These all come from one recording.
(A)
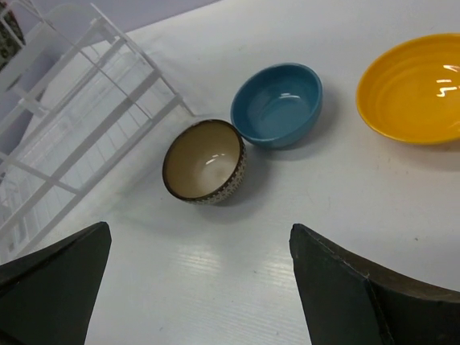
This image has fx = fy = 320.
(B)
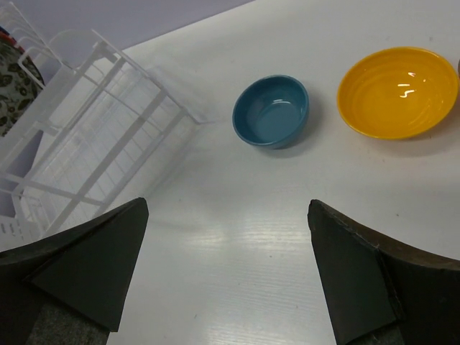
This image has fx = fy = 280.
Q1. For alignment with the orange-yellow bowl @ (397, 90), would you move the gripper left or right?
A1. right

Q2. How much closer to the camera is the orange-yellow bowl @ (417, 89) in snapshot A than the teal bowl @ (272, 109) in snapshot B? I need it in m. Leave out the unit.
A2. 0.116

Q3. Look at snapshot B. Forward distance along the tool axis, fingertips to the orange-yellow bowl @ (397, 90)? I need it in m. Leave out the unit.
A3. 0.232

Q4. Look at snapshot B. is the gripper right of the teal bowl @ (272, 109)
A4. No.

